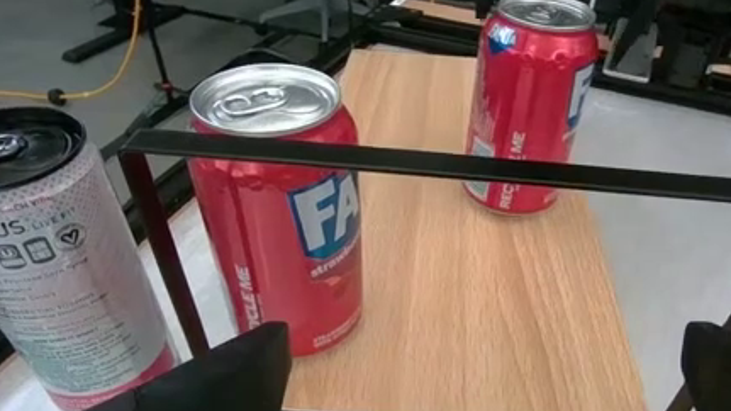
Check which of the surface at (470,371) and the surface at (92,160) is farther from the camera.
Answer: The surface at (470,371).
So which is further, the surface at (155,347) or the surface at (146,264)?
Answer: The surface at (146,264).
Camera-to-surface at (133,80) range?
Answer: ~252.7 centimeters.
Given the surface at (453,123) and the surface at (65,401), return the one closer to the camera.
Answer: The surface at (65,401).
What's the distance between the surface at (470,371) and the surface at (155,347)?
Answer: ~14.9 centimeters.
